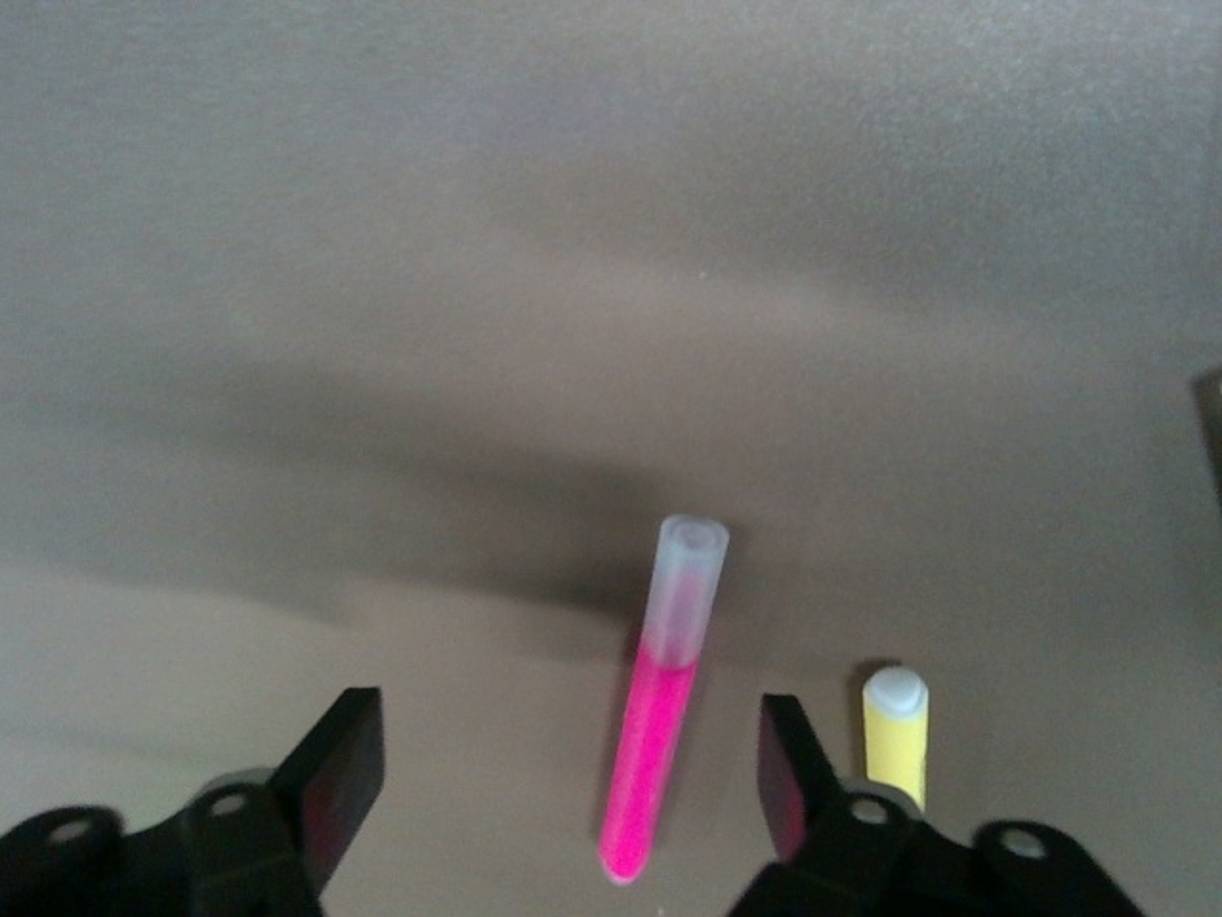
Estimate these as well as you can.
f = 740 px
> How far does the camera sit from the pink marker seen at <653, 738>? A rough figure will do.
20 cm.
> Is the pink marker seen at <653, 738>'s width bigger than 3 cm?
No.
